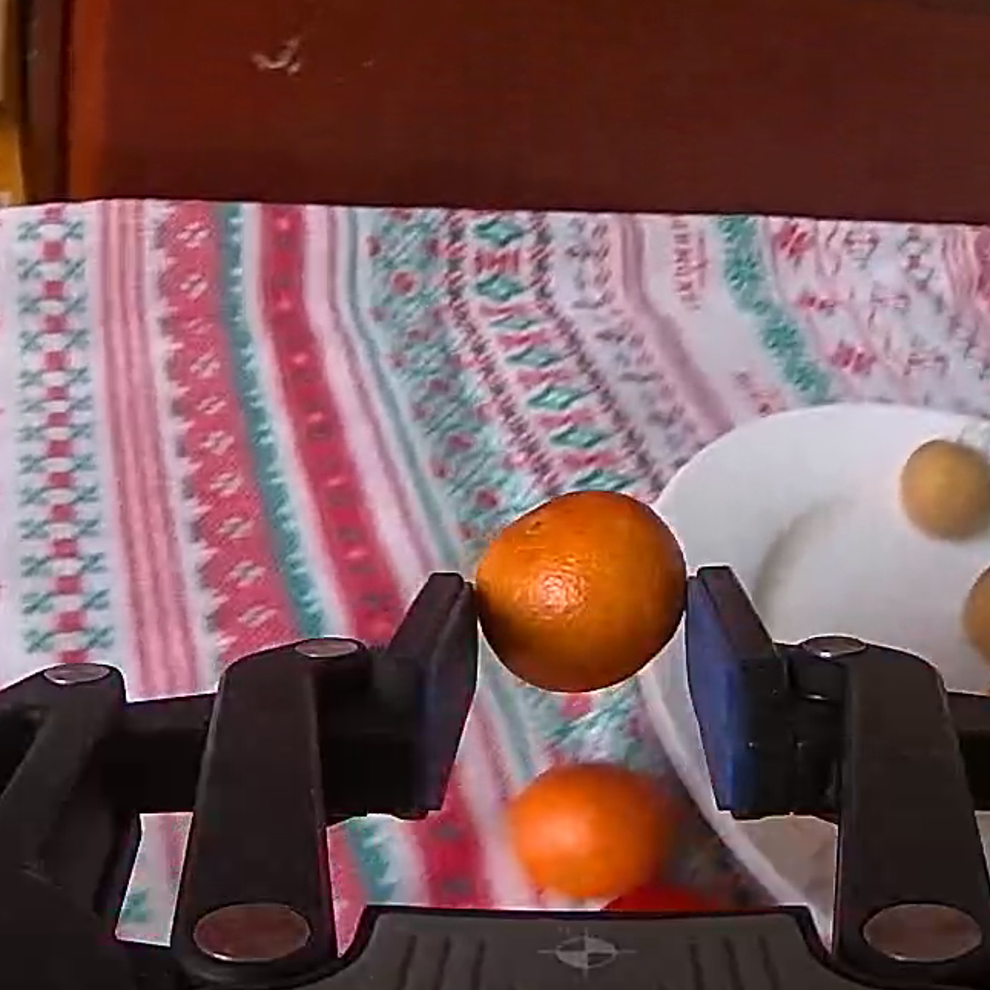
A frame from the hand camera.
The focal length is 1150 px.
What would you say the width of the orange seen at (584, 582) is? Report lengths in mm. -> 29 mm
